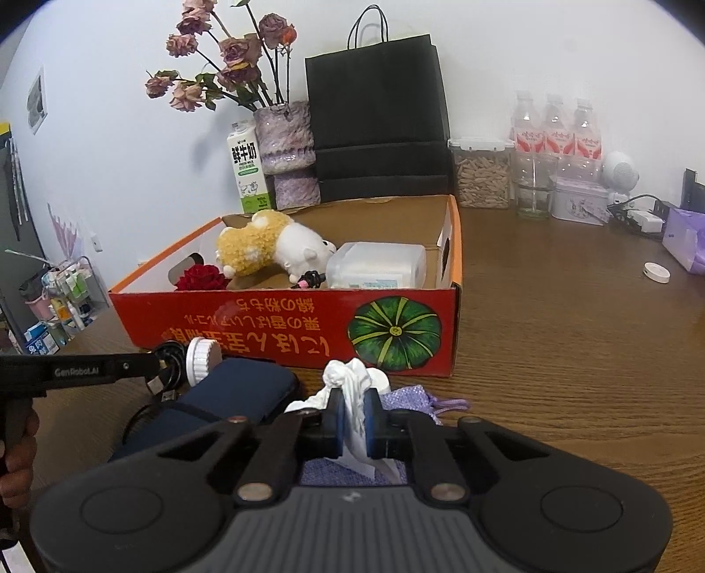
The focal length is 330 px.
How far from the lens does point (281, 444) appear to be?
0.249ft

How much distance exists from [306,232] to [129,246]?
1232 millimetres

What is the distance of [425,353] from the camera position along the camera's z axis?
0.21 metres

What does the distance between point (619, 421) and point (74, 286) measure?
76.01 inches

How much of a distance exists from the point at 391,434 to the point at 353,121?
593 mm

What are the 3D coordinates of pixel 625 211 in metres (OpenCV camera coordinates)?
(0.512, -0.201, 0.432)

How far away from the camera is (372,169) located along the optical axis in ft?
1.87

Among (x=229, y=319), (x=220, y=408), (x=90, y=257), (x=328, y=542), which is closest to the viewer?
(x=328, y=542)

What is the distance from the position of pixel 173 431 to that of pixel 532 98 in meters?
0.70

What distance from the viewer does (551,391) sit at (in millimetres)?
191

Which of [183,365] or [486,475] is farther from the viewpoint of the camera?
[183,365]

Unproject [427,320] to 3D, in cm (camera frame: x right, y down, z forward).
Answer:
(4.5, 0.1, 19.5)

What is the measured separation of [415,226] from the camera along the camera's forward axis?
0.39 metres

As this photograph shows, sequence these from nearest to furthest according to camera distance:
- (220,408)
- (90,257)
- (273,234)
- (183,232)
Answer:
1. (220,408)
2. (273,234)
3. (183,232)
4. (90,257)

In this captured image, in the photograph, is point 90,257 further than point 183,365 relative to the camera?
Yes

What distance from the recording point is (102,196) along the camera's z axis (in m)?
1.06

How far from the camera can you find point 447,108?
542 mm

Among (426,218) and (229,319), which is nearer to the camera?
(229,319)

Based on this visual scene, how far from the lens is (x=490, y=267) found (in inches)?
13.60

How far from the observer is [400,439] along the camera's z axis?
0.09m

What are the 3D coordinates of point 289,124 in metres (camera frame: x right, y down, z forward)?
(-0.128, -0.387, 0.567)

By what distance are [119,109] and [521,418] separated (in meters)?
1.40

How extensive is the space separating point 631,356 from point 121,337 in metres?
0.54
